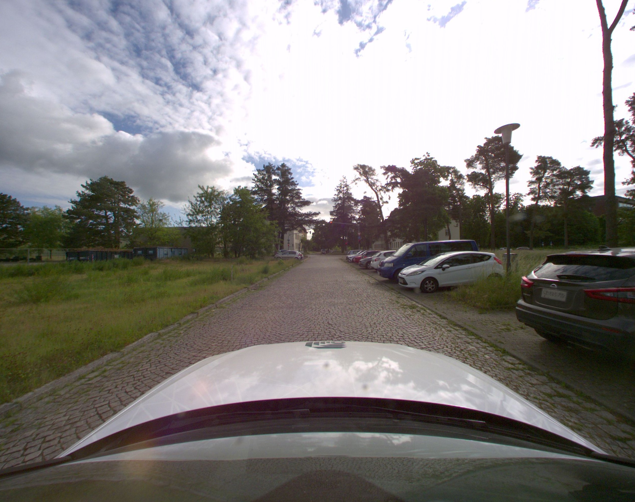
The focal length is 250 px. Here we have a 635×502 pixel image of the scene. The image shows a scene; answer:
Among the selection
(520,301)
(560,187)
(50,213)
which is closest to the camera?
(520,301)

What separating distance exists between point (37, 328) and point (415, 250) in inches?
534

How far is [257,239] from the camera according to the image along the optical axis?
108 ft

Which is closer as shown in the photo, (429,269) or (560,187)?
(429,269)

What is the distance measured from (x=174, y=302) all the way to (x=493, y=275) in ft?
31.3

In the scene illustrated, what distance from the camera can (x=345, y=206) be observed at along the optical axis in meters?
75.9

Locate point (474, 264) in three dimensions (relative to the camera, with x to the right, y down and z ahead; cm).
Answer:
(590, 50, 906)

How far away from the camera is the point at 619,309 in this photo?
9.01 ft

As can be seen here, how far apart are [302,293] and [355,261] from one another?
17505 mm

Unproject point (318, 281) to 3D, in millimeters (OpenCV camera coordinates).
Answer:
(95, 1448, 11956)

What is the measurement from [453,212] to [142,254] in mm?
66619

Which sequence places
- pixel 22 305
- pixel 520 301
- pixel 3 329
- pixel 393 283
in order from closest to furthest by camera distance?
pixel 520 301
pixel 3 329
pixel 22 305
pixel 393 283

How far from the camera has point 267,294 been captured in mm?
8828

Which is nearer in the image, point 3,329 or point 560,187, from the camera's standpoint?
point 3,329

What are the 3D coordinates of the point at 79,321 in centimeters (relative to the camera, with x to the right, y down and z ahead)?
(-515, 150, 543)

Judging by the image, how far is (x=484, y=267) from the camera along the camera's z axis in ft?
29.3

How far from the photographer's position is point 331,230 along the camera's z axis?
251 ft

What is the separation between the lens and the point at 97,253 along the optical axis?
2774 centimetres

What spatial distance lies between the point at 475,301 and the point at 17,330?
34.2 feet

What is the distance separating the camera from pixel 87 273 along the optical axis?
13655mm

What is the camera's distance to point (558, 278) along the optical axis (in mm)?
3441

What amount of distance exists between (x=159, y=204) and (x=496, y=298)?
70270 millimetres
